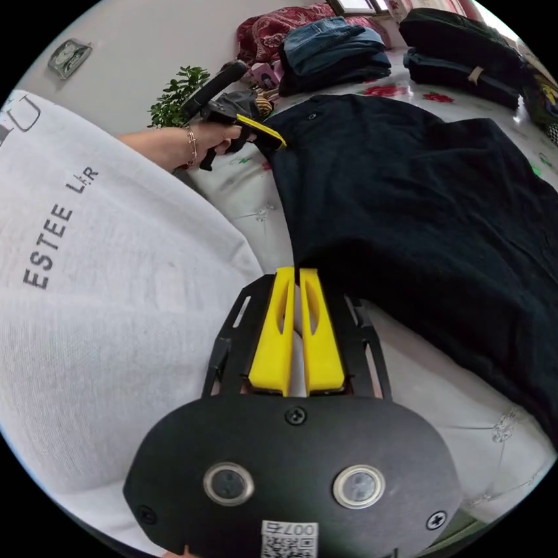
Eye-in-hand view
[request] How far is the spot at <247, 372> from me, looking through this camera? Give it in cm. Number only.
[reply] 6.3
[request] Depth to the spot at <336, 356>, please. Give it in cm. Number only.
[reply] 6.5
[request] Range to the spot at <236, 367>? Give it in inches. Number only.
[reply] 2.6
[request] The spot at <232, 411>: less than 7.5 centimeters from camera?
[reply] yes
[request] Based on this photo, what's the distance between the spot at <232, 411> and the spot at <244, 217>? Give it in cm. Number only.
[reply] 31.8
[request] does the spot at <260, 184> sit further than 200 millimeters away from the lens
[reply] yes
